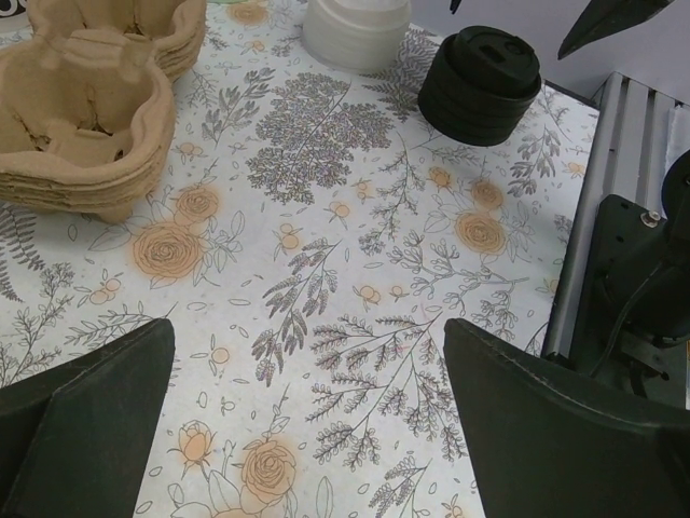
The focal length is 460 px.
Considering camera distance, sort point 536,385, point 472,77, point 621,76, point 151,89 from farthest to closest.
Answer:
point 621,76 → point 472,77 → point 151,89 → point 536,385

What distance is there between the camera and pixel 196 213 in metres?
0.30

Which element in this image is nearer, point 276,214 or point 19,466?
point 19,466

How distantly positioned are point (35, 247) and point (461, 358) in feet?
0.83

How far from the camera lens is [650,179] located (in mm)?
431

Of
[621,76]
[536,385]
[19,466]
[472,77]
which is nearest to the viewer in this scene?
[19,466]

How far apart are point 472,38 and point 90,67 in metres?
0.29

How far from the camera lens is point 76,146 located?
0.28 m

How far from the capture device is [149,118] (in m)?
0.25

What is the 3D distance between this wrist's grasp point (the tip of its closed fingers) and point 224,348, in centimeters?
12.4

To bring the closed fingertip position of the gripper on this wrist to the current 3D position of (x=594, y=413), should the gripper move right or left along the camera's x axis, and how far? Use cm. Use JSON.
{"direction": "right", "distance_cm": 5.0}

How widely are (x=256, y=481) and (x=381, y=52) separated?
35.2cm

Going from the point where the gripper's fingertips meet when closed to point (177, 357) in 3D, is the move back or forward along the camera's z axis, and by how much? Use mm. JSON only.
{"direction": "forward", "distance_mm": 97}

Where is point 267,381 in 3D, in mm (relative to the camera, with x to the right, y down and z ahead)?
(-42, 67, 251)

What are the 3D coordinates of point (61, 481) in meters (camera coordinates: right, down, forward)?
(-0.051, 0.040, 0.080)

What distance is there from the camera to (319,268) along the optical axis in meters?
0.30

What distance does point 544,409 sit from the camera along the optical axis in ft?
0.29

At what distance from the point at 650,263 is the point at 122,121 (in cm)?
34.0

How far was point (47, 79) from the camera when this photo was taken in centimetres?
26.7

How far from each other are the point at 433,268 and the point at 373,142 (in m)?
0.12

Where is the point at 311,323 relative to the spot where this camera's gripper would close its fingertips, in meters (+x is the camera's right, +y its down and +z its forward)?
(-0.009, 0.018, 0.127)

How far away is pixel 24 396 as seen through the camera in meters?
0.08

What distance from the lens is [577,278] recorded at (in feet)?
1.12

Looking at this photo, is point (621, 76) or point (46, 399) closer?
point (46, 399)

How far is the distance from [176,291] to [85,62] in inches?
5.73

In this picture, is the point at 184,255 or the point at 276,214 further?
the point at 276,214

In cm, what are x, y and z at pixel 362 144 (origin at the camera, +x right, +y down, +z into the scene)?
(1.3, -9.2, 37.3)
